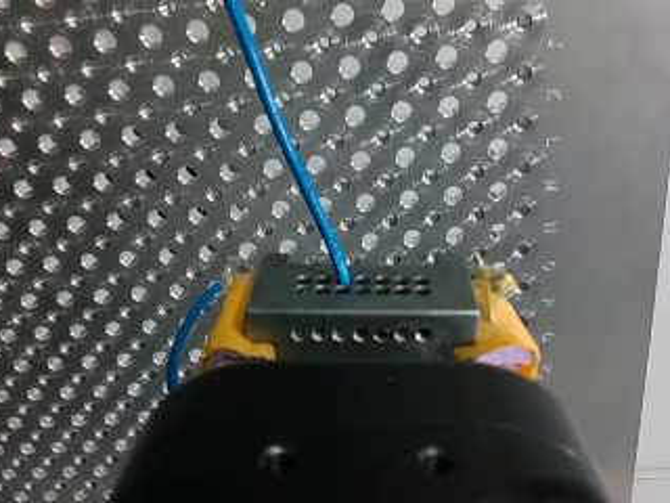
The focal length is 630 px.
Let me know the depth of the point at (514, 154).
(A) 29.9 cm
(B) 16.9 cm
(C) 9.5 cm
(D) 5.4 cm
A
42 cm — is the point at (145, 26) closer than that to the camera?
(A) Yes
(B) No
A
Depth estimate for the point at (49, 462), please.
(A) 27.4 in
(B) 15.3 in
B
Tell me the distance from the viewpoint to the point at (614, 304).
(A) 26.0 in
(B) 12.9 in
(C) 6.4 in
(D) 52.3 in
B
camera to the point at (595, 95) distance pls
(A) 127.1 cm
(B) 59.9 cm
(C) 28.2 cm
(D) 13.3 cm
C
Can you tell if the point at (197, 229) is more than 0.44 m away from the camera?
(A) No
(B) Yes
A
